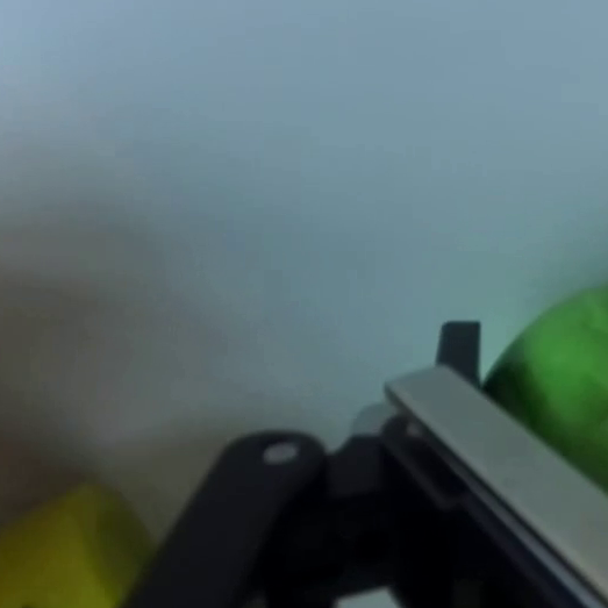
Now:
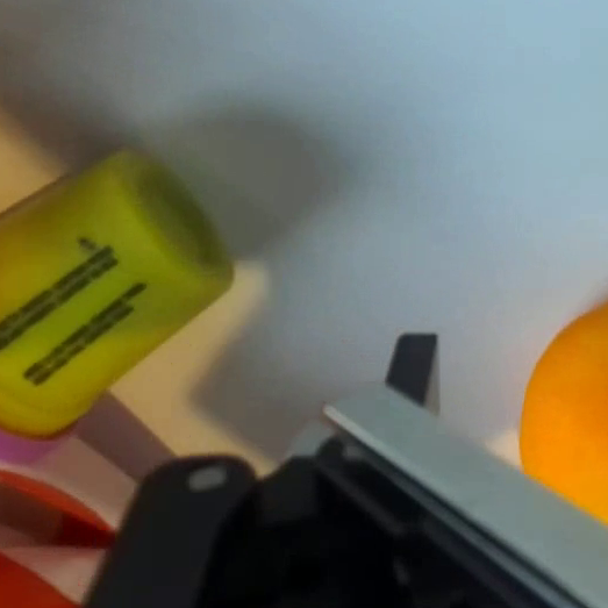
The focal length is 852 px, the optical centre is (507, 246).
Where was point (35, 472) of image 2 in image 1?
out of view
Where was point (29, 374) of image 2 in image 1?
out of view
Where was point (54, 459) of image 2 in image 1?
out of view
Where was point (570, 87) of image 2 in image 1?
hidden
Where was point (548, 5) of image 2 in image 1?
hidden
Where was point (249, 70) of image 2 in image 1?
[232, 394]
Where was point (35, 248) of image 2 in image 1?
out of view
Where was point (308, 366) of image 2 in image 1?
out of view
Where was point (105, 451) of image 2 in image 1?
out of view
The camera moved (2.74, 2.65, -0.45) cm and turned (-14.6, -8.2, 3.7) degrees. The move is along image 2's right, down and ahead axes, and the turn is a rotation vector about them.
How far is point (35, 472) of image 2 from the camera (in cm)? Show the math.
In image 1: out of view, so can't triangulate
Depth ≈ 18.6 cm
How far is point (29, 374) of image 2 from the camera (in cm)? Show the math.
In image 1: out of view, so can't triangulate
Depth ≈ 17.1 cm
